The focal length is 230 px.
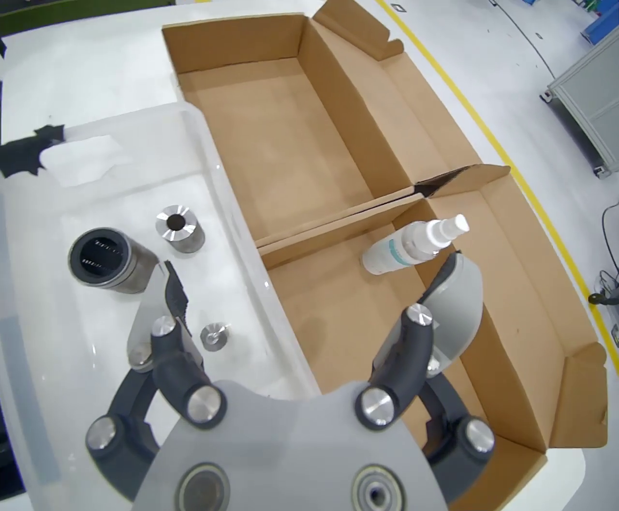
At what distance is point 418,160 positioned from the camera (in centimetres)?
30.9

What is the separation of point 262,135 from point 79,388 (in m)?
0.36

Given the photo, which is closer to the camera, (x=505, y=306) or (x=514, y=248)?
(x=505, y=306)

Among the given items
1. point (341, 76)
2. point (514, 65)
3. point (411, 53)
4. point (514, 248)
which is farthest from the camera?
point (514, 65)

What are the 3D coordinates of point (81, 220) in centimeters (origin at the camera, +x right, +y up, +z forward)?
(-25.3, 3.1, 25.9)

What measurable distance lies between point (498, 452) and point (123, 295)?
1.555 feet

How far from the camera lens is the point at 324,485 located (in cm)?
4.5

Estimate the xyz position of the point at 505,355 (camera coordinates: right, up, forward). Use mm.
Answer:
(227, -118, 236)

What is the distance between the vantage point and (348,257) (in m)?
0.30

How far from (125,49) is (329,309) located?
0.50m

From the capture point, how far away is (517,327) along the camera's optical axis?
0.27 m

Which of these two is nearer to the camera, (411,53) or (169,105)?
(169,105)

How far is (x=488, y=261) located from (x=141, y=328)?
0.37 metres

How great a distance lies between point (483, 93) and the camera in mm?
1644

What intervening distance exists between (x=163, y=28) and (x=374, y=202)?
0.35 m

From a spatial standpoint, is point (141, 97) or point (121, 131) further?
point (141, 97)

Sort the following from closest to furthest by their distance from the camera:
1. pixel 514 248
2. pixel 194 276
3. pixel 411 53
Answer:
pixel 194 276
pixel 514 248
pixel 411 53

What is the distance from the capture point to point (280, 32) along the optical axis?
341 millimetres

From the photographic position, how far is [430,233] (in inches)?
7.73

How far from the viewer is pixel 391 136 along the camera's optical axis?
29.7 centimetres

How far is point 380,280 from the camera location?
0.992ft

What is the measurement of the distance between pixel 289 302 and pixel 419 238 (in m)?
0.16

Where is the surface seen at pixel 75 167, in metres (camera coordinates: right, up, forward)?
(-0.219, 0.079, 0.216)
